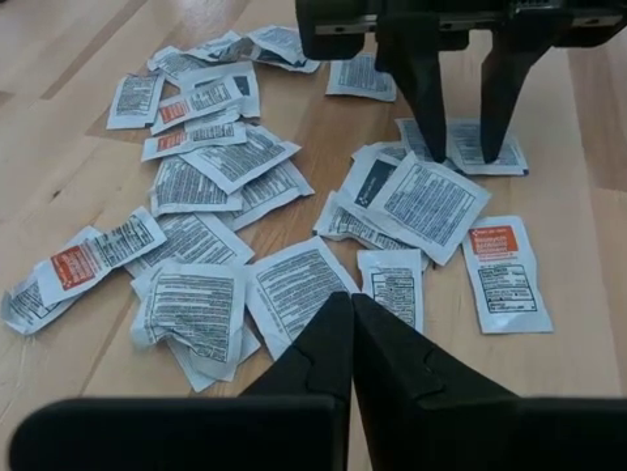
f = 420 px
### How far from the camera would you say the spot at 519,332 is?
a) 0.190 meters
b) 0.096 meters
a

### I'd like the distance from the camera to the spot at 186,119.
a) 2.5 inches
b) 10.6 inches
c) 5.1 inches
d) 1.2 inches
b

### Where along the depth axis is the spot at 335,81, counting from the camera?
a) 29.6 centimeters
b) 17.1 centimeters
a

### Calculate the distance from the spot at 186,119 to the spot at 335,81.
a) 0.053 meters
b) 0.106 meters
b

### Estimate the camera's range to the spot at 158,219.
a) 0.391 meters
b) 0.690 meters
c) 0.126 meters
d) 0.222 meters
d

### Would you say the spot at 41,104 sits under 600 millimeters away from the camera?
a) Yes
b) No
a

